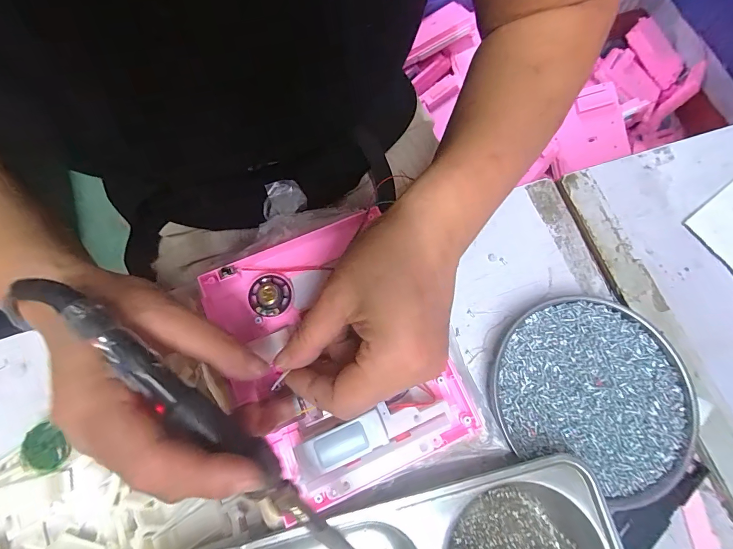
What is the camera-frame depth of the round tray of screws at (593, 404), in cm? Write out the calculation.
Edge pixels: (613, 302), (613, 512)
Physical size across the line of sight ~ 14.9 cm
Size in pixels = 512 - 302 = 210 px
Focal length ~ 380 px
Distance = focal length * physical size / size in pixels = 380 * 14.9 / 210 = 27.0 cm
